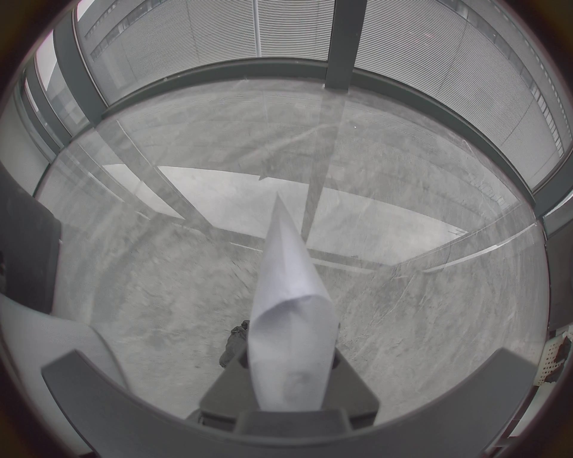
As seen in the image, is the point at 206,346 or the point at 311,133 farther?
the point at 311,133

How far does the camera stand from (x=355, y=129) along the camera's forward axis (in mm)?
233

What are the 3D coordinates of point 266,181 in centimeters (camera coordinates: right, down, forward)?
(-2.3, -5.9, 18.4)

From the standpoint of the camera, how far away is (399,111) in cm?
29.0

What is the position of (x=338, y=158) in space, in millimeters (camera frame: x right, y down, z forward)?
(77, -101, 200)

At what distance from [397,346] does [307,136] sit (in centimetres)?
29.6

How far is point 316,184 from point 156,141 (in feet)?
1.150

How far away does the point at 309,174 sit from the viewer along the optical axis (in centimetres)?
18.8

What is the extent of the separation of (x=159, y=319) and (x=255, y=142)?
0.267 meters

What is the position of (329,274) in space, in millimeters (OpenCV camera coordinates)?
(42, 43, 140)

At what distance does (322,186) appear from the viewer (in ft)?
0.590

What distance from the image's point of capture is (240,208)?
17.0cm

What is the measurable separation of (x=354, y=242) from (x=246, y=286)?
0.117 meters

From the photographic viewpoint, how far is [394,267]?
14.0 cm

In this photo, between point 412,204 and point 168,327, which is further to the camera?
point 412,204

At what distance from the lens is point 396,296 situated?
0.128 metres

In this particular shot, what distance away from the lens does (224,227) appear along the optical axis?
0.529 feet

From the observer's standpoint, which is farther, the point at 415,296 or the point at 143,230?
the point at 143,230

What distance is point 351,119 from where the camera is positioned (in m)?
0.247

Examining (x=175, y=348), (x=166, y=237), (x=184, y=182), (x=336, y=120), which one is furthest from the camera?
(x=336, y=120)

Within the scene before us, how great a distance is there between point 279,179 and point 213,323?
17.4 centimetres

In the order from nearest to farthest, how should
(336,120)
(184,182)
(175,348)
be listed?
(175,348) → (184,182) → (336,120)

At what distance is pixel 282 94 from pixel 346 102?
153 millimetres
